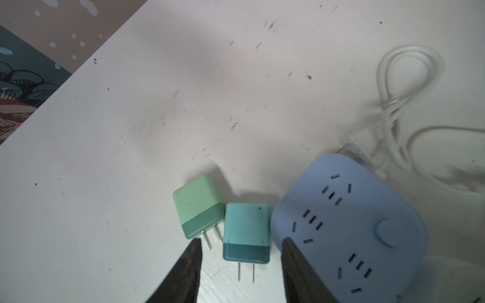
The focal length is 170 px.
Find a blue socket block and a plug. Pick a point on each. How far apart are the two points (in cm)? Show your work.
Blue socket block: pixel (246, 244), depth ≈ 14.5 cm
Plug: pixel (197, 199), depth ≈ 16.2 cm
Gap across the image ≈ 5.6 cm
Depth gap = 16.2 - 14.5 = 1.7 cm
Total distance = sqrt(gap across the image^2 + depth gap^2) = sqrt(5.6^2 + 1.7^2) = 5.9 cm
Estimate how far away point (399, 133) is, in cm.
17.4
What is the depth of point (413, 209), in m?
0.13
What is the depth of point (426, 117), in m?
0.18
